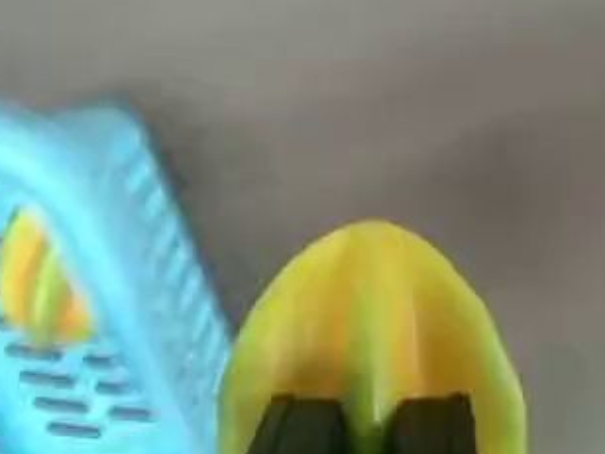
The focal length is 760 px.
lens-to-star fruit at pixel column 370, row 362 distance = 14 cm.
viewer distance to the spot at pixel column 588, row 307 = 50 cm.
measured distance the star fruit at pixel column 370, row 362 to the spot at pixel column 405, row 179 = 34 cm.
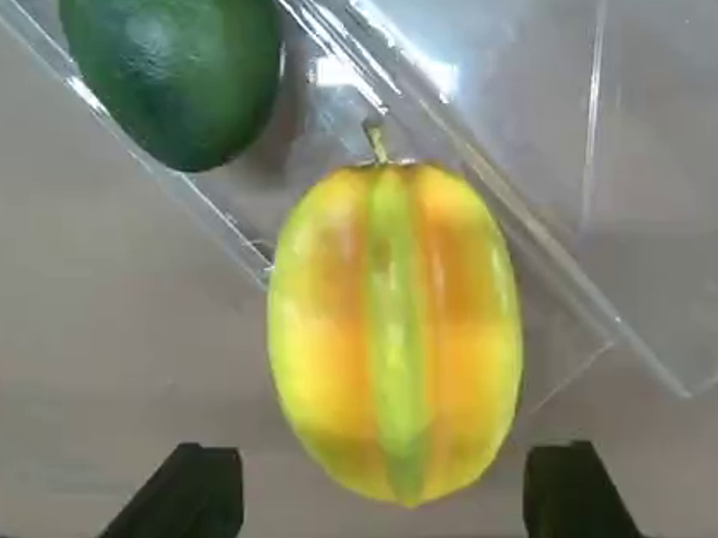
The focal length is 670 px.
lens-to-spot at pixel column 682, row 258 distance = 25 cm.
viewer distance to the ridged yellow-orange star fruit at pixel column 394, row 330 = 17 cm.
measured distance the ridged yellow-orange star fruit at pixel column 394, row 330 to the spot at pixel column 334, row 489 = 14 cm.
